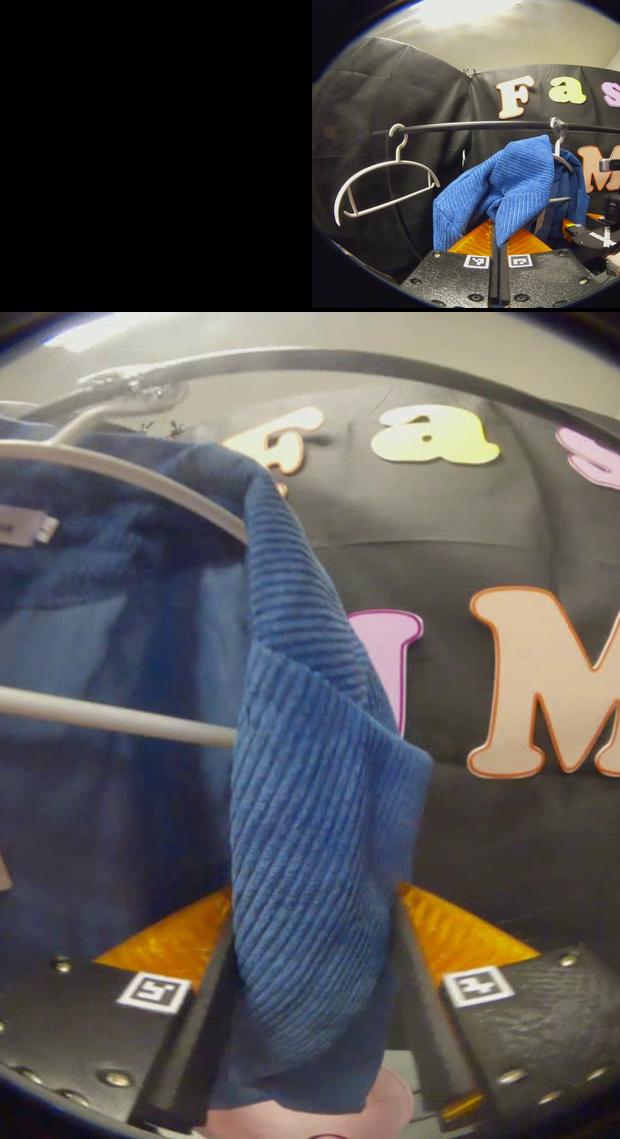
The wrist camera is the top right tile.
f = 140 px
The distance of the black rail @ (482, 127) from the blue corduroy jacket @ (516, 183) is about 15.2 centimetres.
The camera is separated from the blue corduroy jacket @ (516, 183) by 12.2 centimetres.
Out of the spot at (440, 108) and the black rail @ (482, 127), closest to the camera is the black rail @ (482, 127).
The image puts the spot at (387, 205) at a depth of 23.4 centimetres.
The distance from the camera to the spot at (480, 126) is 24.4 centimetres.
